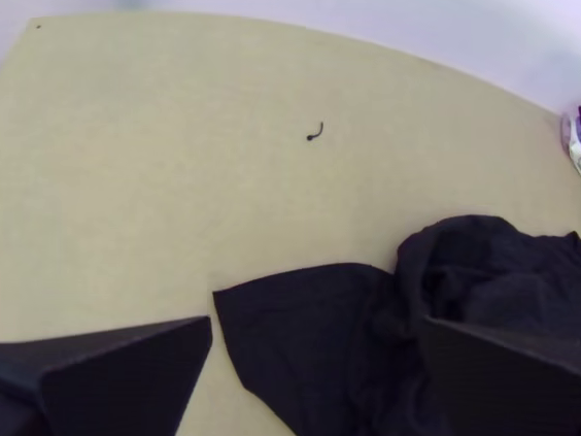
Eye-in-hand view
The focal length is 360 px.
| pixel (328,125) camera depth (millimetres) | 377 |
| pixel (247,265) range from camera (millimetres) | 293 |
| more distant: pixel (368,219) or pixel (397,58) | pixel (397,58) |
| depth at pixel (580,227) (millimetres) | 456 |
| closest to lens, pixel (534,235) or pixel (362,208) | pixel (362,208) |
| pixel (397,58) / pixel (362,208) distance (millimetres) | 273 |
| distance between pixel (534,235) and pixel (368,219) (millimetres) | 268 |
